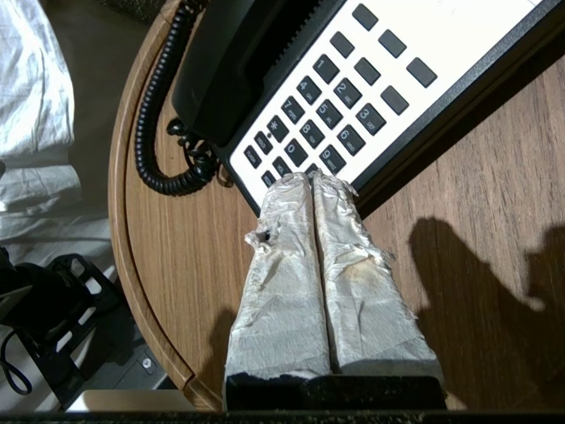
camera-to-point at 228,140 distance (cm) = 27
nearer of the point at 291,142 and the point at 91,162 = point at 291,142
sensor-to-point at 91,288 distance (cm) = 60
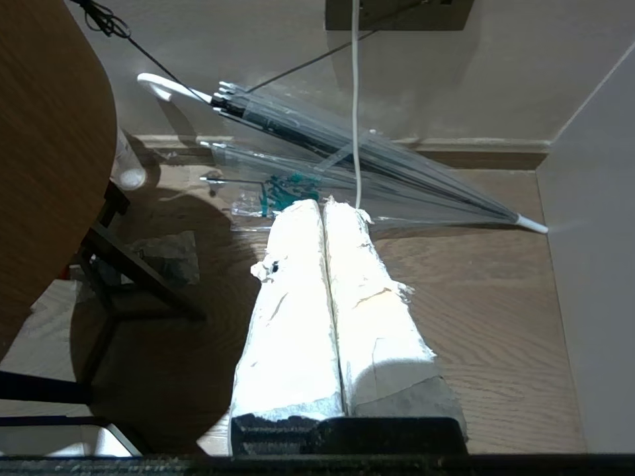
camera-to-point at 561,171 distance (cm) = 74
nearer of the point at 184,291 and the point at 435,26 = point at 435,26
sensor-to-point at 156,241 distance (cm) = 77
